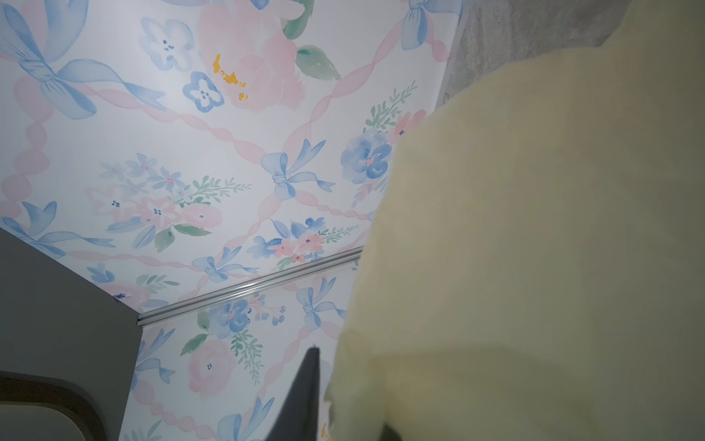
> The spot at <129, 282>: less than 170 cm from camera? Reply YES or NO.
YES.
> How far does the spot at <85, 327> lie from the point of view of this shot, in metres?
That's 0.630 m.
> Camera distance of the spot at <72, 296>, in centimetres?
Close to 61.7 cm.
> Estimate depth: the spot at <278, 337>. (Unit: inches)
31.0 in or so.
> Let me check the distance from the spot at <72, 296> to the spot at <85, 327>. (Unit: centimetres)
Somewhere around 8.2 cm.
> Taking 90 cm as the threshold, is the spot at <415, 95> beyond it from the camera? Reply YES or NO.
NO.
